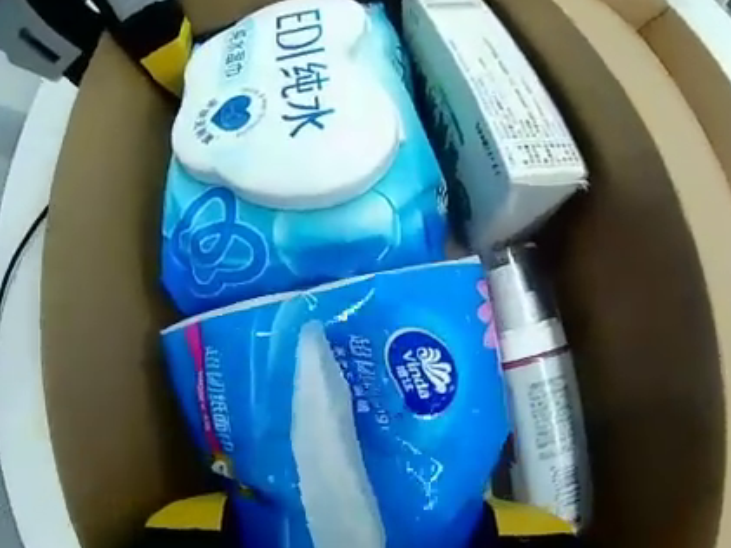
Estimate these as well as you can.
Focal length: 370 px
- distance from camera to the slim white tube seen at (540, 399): 4 in
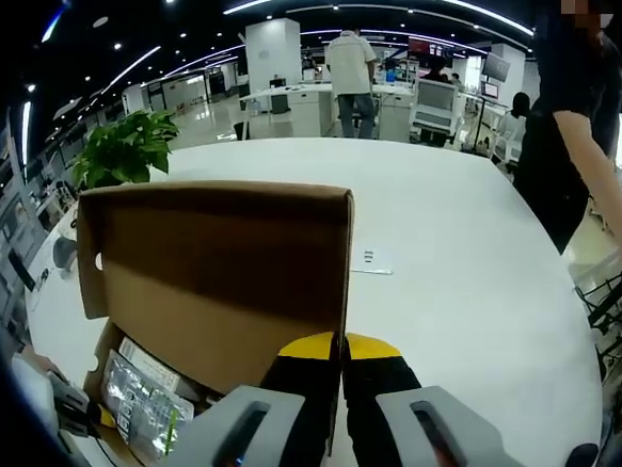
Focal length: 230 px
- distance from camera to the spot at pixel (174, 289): 7 in
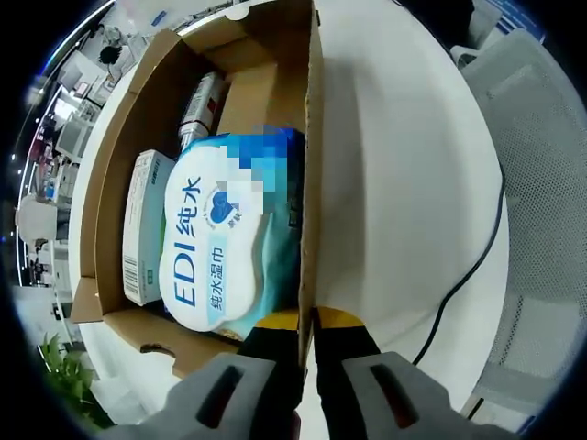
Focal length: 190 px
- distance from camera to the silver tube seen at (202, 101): 6 in
